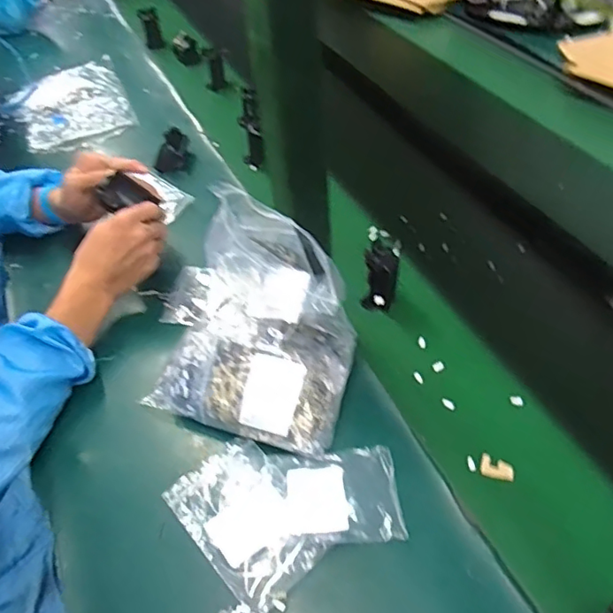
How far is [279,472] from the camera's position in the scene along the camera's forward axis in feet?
1.677

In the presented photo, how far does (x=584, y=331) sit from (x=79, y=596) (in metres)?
0.659

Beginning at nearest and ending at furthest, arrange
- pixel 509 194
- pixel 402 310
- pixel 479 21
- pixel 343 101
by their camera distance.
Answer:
1. pixel 402 310
2. pixel 509 194
3. pixel 343 101
4. pixel 479 21

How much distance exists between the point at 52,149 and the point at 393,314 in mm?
697

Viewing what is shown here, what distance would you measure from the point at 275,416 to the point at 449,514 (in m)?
0.180

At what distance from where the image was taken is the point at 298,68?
45.2cm

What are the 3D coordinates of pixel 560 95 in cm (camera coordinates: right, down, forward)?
(48.3, -39.5, 110.7)

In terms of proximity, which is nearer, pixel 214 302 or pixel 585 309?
pixel 214 302

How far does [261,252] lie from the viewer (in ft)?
1.891

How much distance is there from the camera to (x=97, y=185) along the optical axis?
0.703 meters

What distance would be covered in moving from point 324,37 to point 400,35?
169mm

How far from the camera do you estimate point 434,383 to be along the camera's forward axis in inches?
23.27

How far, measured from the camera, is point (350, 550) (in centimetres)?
45.3

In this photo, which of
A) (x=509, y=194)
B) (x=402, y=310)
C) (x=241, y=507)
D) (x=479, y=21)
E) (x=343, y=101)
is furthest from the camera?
(x=479, y=21)

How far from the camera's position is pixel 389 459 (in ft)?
1.693

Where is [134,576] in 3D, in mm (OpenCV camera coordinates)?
(-146, 228, 453)

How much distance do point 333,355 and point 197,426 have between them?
0.518ft

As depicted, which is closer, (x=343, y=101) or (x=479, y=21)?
(x=343, y=101)

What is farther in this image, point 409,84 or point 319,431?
point 409,84

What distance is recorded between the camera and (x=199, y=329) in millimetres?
593

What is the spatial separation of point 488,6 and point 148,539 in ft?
4.247

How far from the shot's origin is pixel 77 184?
2.324ft

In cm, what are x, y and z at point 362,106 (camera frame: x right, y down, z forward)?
(10.3, -36.2, 107.1)
